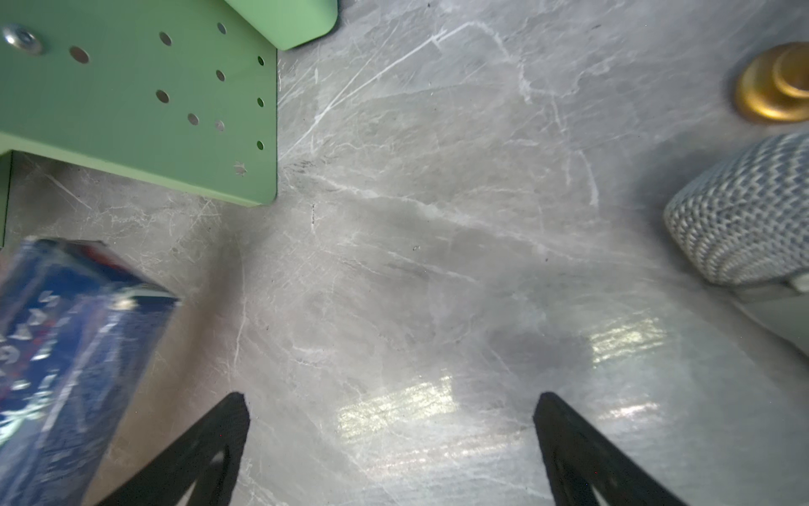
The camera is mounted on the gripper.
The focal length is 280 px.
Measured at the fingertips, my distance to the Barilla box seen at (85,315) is 5.4 inches.
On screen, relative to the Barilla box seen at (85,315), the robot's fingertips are lower.
